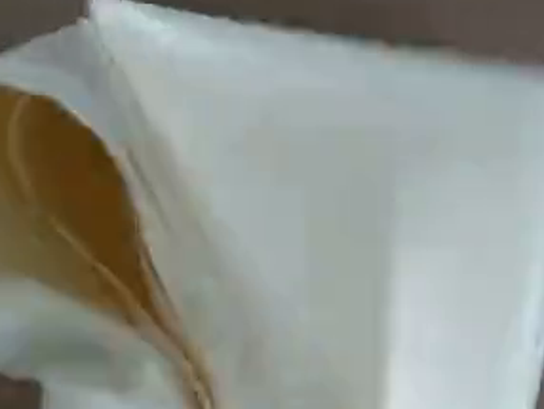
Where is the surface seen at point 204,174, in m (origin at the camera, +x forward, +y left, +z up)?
(0.237, 0.022, 0.009)

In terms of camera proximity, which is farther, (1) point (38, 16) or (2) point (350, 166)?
(1) point (38, 16)

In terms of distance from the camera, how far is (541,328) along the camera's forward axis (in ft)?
0.995

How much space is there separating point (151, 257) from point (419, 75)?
11.8 cm

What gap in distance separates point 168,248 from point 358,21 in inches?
4.82

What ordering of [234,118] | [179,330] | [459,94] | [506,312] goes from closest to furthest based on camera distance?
[179,330] < [234,118] < [459,94] < [506,312]

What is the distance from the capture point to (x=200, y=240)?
241mm

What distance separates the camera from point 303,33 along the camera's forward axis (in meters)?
0.287

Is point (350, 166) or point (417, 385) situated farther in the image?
point (417, 385)

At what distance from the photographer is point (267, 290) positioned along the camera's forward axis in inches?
10.09

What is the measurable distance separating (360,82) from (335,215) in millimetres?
46

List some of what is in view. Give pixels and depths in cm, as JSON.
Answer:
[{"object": "folded cream-colored tablecloth", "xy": [303, 267], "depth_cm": 25.7}]

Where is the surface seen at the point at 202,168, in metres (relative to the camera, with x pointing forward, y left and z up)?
(0.236, 0.022, 0.011)

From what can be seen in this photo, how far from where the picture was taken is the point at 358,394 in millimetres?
269

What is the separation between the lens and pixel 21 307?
8.11 inches

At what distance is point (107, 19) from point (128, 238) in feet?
0.266

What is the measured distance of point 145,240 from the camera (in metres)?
0.225

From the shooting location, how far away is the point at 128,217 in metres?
0.232
